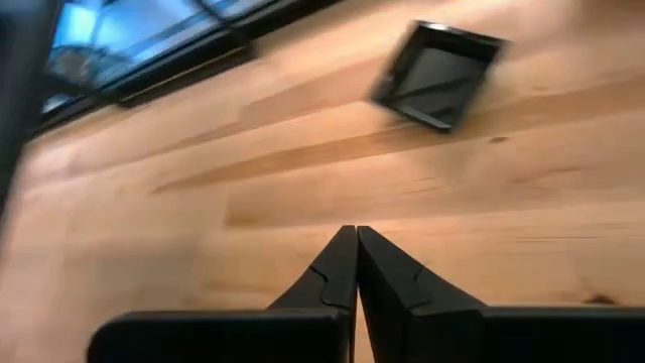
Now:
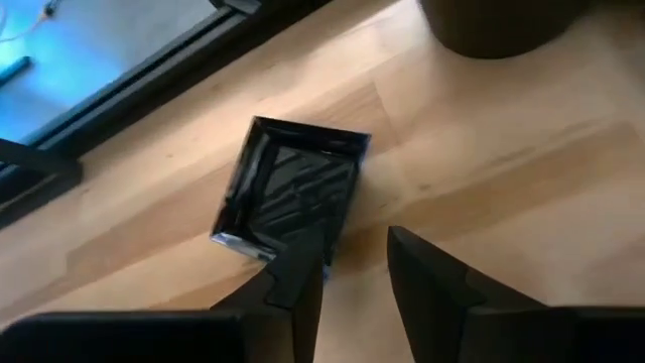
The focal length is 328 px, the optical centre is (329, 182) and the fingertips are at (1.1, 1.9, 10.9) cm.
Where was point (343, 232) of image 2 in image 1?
[464, 112]
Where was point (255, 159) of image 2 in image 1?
[411, 53]
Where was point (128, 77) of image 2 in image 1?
out of view
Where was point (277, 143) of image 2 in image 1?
[428, 44]
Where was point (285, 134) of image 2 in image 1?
[437, 36]
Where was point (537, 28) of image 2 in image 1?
out of view
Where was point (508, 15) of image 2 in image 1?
out of view
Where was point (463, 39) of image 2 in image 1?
out of view
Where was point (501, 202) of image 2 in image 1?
[602, 104]
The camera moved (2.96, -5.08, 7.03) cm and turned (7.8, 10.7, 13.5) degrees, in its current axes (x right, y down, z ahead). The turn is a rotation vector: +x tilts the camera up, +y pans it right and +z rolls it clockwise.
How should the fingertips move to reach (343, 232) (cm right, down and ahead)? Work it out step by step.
Match in image 1: (464, 112)
Lens distortion: small
With the camera's turn undone = (464, 112) rotated by (-7.8, -10.7, -13.5) degrees = (382, 139)
Parallax in y = 139 - 232 = -93 px
Pixels from centre = 139 - 182 = -43 px
Depth = (focal length * move down - pixels from centre * move ahead) / parallax = (328 * (-5.08) - (-43) * 7.03) / (-93) = (-1666.24 - (-302.29)) / (-93) = -1363.95 / (-93) = 14.7 cm
Right of the camera = (x - centre x) * depth / focal length = (343 - 329) * 14.7 / 328 = 0.6 cm
Down from the camera = (y - centre y) * depth / focal length = (232 - 182) * 14.7 / 328 = 2.2 cm
From the fingertips = (right, down, depth) - fingertips = (0.6, 2.2, 14.7) - (1.1, 1.9, 10.9) = (-0.5, 0.3, 3.8) cm
Between the fingers? no
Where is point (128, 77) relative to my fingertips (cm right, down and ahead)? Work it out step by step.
Match in image 1: out of view, so can't triangulate
Estimated depth ~ 21.5 cm
Right of the camera ~ -13.3 cm
Down from the camera ~ -7.0 cm
From the fingertips = (right, down, depth) - fingertips = (-13.3, -7.0, 21.5) - (1.1, 1.9, 10.9) = (-14.4, -8.9, 10.6) cm
Between the fingers? no
